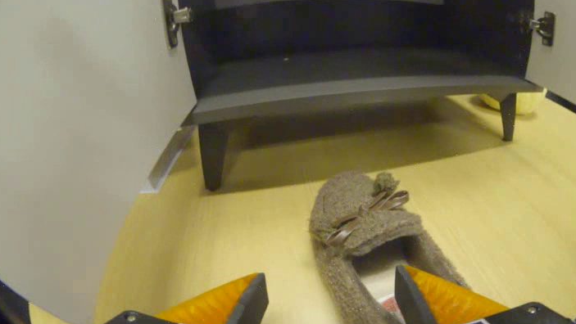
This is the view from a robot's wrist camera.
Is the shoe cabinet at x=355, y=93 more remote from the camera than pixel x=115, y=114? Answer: Yes.
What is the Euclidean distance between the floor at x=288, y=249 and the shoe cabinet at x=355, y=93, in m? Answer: About 0.199 m.
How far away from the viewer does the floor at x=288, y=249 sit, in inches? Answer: About 10.2 in.
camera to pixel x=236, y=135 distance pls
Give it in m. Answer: About 0.470 m.
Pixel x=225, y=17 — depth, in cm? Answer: About 43.4 cm.
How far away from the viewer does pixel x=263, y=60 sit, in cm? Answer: About 41.5 cm.
